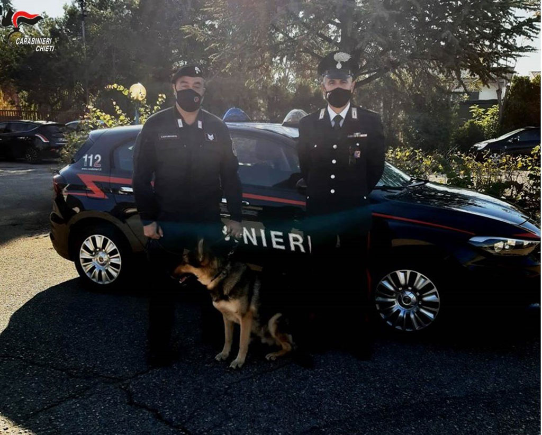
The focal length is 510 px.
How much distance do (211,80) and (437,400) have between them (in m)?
25.1

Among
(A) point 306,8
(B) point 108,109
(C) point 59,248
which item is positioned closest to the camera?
(C) point 59,248

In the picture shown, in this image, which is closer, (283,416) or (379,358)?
(283,416)

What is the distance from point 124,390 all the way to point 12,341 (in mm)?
1205

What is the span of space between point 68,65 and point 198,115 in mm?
31047

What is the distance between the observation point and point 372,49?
14.6 meters

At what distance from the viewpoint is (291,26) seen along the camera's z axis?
15281 mm

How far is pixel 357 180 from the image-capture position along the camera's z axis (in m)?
3.48

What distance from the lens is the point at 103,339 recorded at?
3.74 m

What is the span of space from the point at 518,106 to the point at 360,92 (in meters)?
6.60

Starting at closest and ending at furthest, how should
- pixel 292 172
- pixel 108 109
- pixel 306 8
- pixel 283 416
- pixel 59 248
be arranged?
1. pixel 283 416
2. pixel 292 172
3. pixel 59 248
4. pixel 306 8
5. pixel 108 109

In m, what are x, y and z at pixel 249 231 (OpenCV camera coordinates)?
(-0.17, 0.11, 4.02)

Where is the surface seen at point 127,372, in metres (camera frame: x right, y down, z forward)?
(-0.91, 0.99, 3.23)

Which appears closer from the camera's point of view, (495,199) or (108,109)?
(495,199)

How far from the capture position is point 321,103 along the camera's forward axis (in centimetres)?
2595

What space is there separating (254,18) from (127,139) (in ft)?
39.0

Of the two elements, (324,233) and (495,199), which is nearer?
(324,233)

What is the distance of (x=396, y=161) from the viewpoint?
318 inches

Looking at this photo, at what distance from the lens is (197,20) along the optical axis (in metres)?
27.9

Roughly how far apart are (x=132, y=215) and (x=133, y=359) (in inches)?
55.5

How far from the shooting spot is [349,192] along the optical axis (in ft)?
11.4

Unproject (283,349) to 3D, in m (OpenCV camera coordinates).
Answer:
(0.09, 0.89, 3.43)

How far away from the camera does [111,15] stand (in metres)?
32.3
